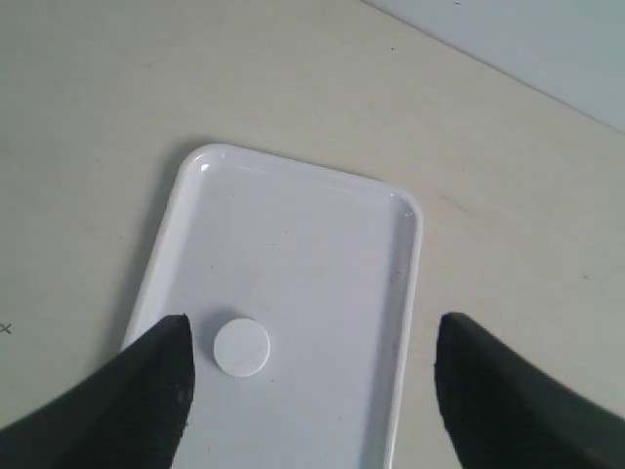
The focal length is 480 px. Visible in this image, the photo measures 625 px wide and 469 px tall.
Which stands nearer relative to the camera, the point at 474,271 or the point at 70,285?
the point at 70,285

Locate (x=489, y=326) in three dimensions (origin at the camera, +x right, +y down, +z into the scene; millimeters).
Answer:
(143, 90, 387)

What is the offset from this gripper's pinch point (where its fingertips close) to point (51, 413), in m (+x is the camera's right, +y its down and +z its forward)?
(-0.042, -0.003, -0.045)

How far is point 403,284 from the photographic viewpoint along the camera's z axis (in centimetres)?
38.3

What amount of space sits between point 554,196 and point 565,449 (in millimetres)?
414

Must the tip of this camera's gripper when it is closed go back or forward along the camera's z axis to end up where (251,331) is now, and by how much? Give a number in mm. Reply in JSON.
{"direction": "forward", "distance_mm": 227}

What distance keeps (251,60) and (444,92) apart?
0.182 m

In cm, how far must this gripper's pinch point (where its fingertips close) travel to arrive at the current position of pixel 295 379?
24.3

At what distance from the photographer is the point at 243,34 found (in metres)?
0.444

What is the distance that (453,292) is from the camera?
39.2 cm

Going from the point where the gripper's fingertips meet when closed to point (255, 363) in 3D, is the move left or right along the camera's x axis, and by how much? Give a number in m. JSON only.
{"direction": "left", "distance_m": 0.041}

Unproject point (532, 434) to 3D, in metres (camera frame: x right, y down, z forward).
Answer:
(0.034, 0.033, 0.074)

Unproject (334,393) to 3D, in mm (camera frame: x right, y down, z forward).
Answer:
(17, 129, 349)

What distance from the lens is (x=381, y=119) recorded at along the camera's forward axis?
0.435m

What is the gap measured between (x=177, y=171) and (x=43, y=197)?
96 millimetres

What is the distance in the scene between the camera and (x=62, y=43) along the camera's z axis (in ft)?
1.334

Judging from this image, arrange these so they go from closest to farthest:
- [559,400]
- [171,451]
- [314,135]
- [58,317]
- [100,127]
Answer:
[559,400]
[171,451]
[58,317]
[100,127]
[314,135]

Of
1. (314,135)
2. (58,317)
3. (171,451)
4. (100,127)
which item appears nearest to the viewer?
(171,451)

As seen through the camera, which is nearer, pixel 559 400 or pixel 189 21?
pixel 559 400

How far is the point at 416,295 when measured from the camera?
0.386 meters

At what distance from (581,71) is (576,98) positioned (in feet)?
0.121

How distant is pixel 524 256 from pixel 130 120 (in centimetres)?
34.5

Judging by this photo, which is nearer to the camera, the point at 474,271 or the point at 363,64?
the point at 474,271

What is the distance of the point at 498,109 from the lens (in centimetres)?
45.4

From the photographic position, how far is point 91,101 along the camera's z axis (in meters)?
0.388

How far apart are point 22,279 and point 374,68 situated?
0.337 m

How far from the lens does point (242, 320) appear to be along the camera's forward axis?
34.8 cm
